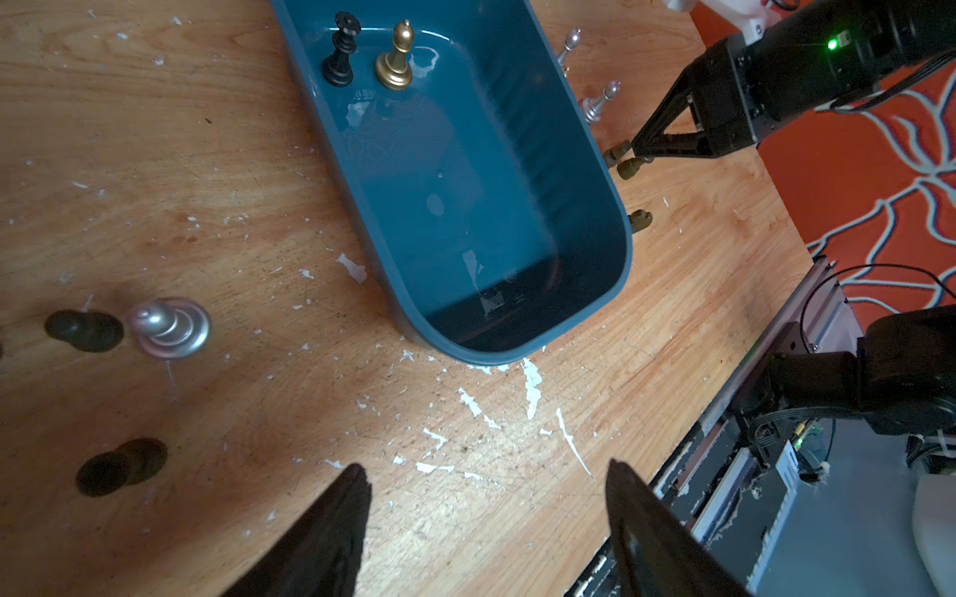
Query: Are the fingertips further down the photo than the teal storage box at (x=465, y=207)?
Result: Yes
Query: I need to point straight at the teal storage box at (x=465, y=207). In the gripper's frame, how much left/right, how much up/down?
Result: 0.013 m to the left, 0.028 m up
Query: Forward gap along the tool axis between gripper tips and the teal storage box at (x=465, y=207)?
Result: 0.179 m
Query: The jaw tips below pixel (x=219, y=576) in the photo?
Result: No
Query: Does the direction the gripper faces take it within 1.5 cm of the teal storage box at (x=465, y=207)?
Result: No
